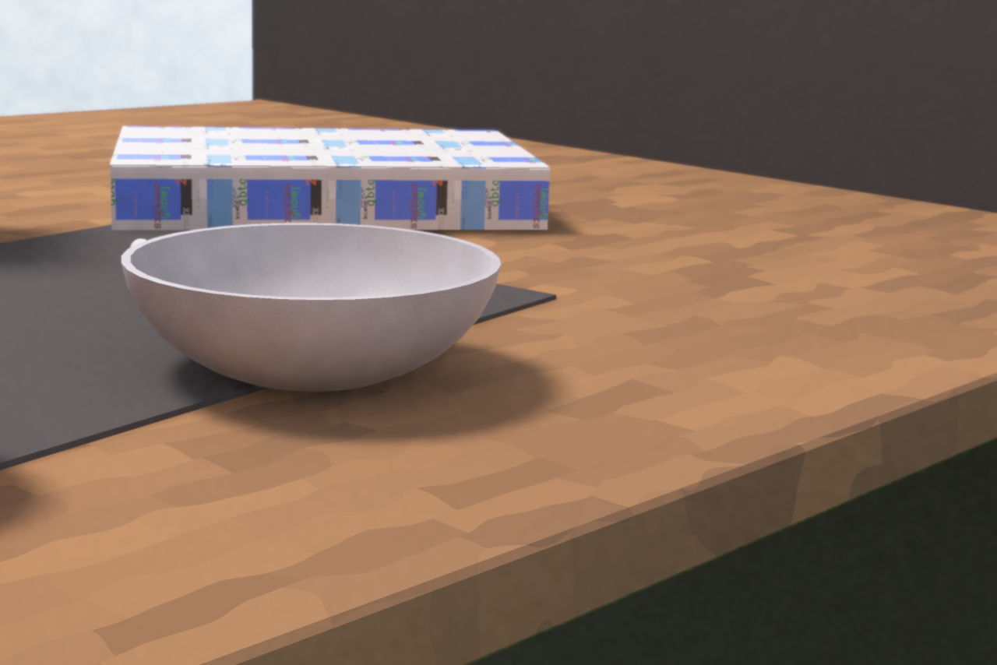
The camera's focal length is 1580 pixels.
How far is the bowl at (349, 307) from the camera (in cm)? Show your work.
Actual size ≈ 11.6 cm
Edges: (138, 307), (484, 307)
Apparent size = 484 − 138 = 346 px
Depth = focal length × actual size / apparent size = 1580 × 11.6 / 346 = 53.0 cm
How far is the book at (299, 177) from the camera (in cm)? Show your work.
Actual size ≈ 22.9 cm
Edges: (110, 177), (549, 177)
Apparent size = 549 − 110 = 439 px
Depth = focal length × actual size / apparent size = 1580 × 22.9 / 439 = 82.4 cm
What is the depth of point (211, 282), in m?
0.598
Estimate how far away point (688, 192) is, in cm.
100.9
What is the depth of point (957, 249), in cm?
84.9
